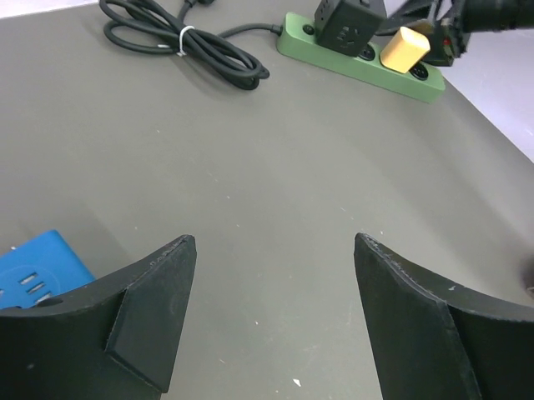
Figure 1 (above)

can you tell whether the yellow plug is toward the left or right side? Right.
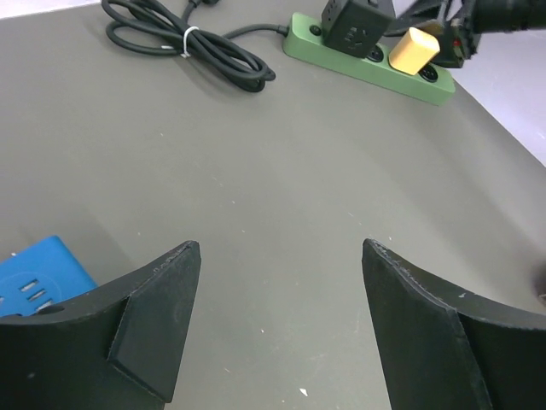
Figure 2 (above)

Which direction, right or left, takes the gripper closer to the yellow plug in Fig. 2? Right.
